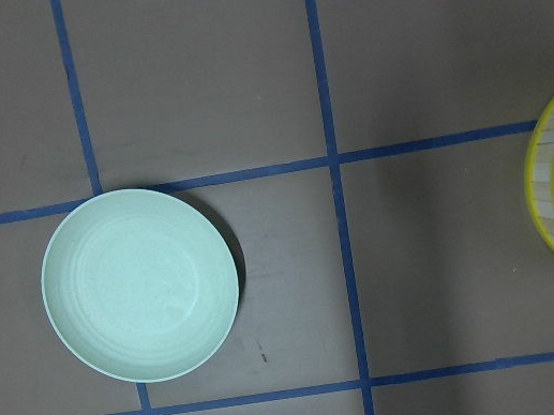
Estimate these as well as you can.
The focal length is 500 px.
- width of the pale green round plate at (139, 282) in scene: 20.1 centimeters
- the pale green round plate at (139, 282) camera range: 52.5 centimeters
